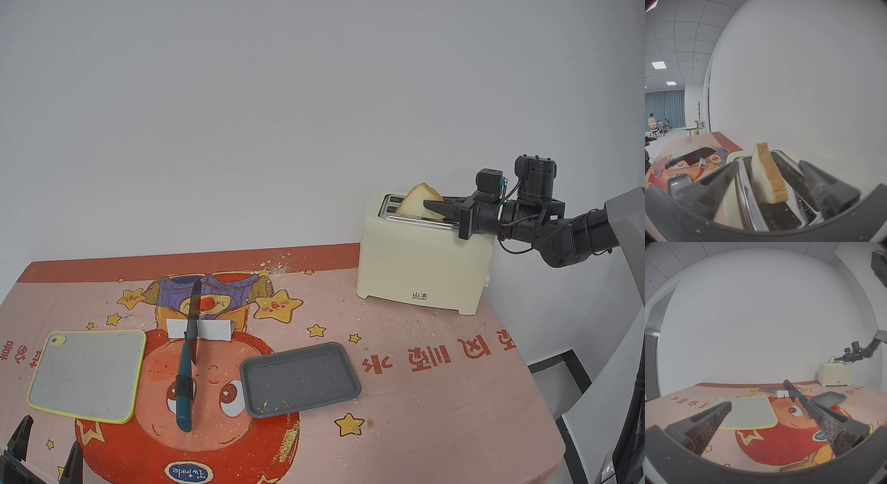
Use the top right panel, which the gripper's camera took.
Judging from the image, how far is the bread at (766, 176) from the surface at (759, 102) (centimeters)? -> Approx. 30.7 centimeters
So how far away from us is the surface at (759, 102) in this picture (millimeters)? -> Approx. 344 millimeters
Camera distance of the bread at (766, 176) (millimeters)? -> Approx. 67 millimeters
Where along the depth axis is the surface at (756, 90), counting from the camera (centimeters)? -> Approx. 35.1 centimeters
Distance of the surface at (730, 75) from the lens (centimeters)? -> Approx. 58.3 centimeters
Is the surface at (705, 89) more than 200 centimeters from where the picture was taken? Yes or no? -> Yes
